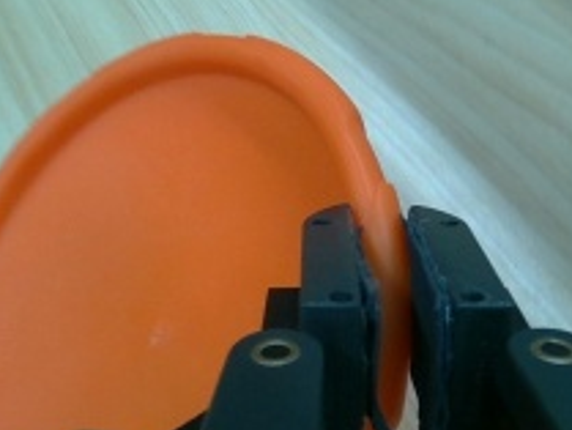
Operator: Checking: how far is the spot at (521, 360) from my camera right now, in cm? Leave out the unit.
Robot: 6.7
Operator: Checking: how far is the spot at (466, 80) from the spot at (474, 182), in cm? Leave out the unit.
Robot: 4.0
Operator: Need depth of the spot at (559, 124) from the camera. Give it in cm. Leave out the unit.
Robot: 18.3
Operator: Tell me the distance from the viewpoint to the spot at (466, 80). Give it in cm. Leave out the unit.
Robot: 19.6
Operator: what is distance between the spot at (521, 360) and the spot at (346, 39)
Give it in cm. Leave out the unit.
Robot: 16.6
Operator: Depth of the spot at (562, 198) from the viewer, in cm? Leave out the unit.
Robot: 17.1
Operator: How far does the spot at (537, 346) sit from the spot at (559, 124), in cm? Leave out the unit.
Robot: 13.4
